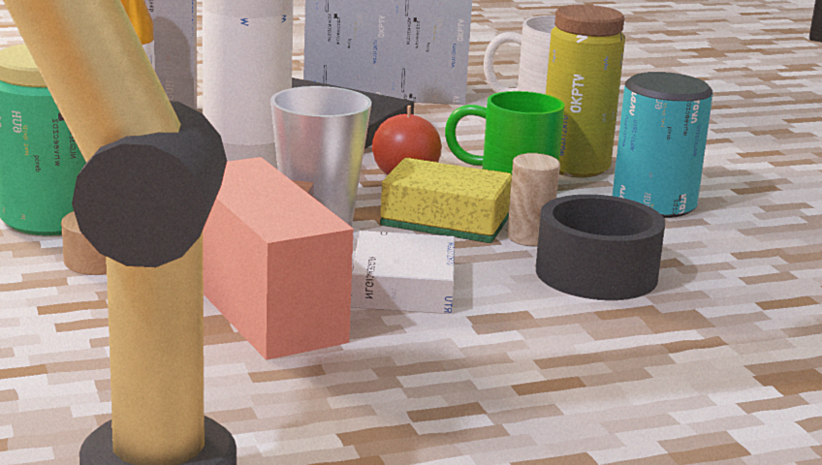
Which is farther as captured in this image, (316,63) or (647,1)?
(647,1)

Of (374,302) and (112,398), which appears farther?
(374,302)

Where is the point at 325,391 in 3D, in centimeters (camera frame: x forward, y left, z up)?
(88.2, 5.4, -10.1)

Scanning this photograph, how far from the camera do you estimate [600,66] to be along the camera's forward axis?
1.23 metres

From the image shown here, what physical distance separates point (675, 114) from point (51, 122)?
498 mm

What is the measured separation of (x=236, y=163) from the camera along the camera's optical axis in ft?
3.34

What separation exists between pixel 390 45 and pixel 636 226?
0.45 meters

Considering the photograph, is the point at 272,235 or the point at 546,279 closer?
the point at 272,235

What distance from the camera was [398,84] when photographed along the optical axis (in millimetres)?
1451

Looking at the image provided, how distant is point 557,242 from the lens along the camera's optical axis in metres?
1.03

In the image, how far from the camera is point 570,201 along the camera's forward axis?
1.08 m

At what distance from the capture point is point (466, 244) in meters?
1.11

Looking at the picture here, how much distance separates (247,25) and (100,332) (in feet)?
1.06

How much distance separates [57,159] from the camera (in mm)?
1060

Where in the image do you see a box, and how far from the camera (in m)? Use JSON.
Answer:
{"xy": [403, 272], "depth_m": 0.992}

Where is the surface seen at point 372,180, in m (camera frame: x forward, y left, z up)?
(1.238, 0.034, 0.046)

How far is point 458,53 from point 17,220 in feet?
1.75

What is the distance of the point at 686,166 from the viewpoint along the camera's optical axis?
3.845ft
